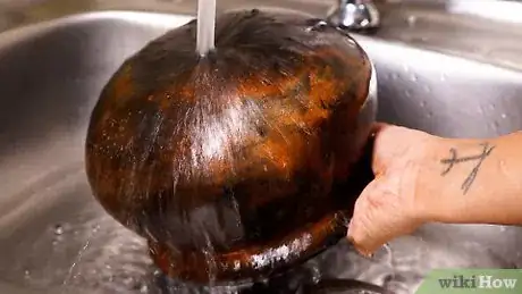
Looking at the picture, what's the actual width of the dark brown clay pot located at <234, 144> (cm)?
roughly 21.0 cm
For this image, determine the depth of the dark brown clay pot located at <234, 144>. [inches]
roughly 35.7 in
